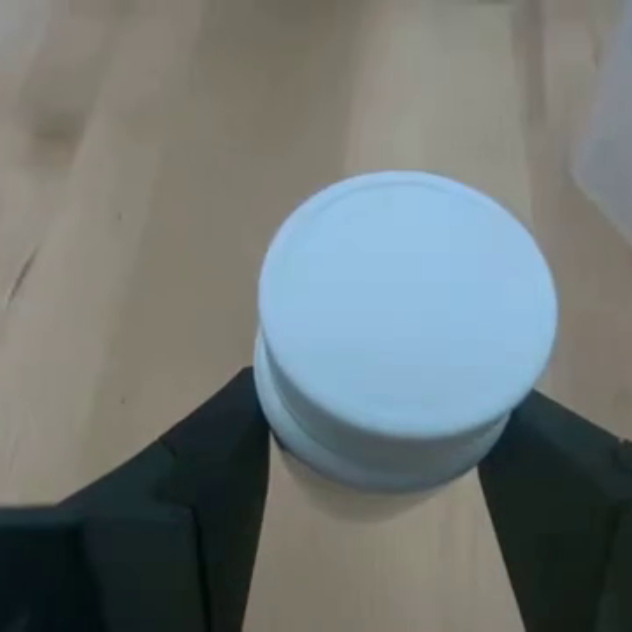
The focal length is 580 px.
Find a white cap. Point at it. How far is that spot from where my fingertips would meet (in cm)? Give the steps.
Where the fingertips would meet: at (364, 417), depth ≈ 10.9 cm
White cap: at (408, 306), depth ≈ 7.2 cm
Forward = object depth - fingertip depth = 7.2 - 10.9 = -3.7 cm
Right of the fingertips ≈ 0.2 cm
Down from the fingertips ≈ -2.0 cm
Straight-line distance = √(forward² + right² + down²) = √((-3.7)² + 0.2² + (-2.0)²) = 4.2 cm
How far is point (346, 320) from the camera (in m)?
0.072
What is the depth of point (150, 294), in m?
0.262
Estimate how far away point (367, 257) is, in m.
0.075
